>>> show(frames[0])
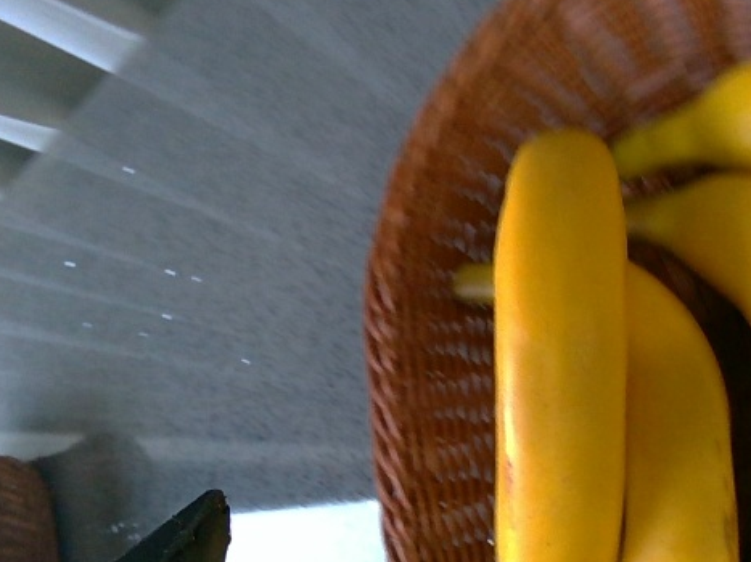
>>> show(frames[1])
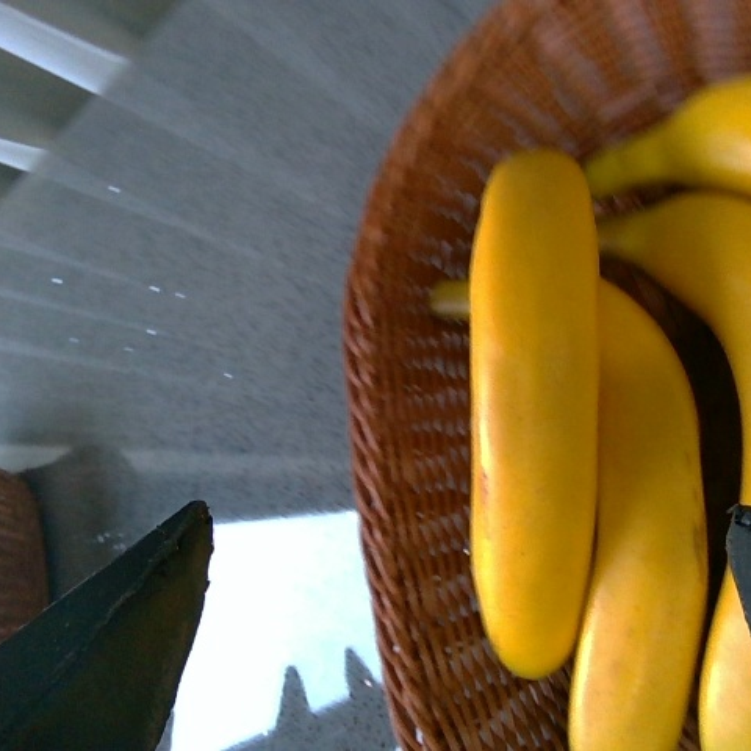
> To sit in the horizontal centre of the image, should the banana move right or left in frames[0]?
left
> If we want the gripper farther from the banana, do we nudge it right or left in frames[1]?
left
